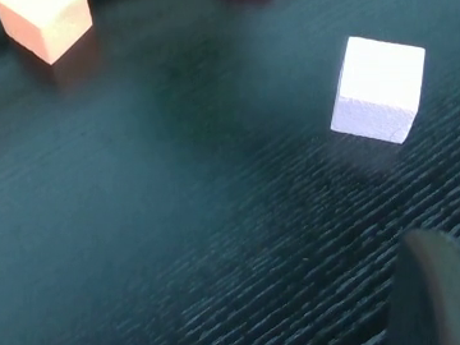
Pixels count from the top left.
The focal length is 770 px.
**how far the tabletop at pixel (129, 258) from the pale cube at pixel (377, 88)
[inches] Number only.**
5.7

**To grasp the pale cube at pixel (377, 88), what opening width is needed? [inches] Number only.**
1.5

